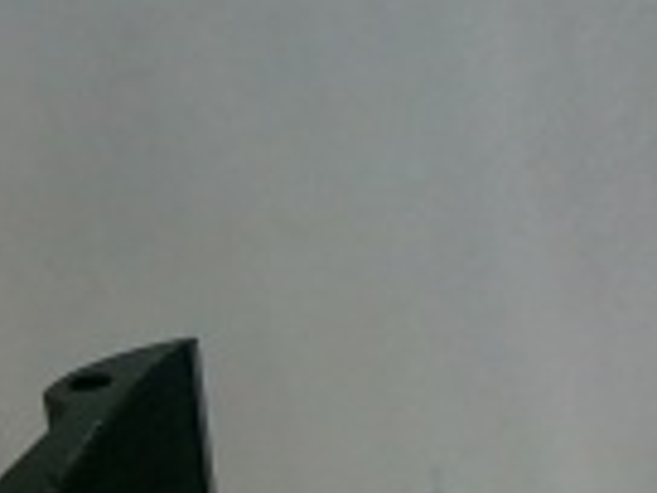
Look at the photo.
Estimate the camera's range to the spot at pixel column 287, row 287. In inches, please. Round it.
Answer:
9 in from the camera.
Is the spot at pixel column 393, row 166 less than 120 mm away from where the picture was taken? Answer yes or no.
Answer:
No.
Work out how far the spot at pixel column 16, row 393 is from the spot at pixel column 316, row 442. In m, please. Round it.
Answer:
I get 0.07 m.
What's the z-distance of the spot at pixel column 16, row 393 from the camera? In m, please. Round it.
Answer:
Maybe 0.25 m.
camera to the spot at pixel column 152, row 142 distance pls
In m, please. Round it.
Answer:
The depth is 0.23 m.
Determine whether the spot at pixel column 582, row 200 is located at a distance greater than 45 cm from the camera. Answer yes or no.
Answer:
No.
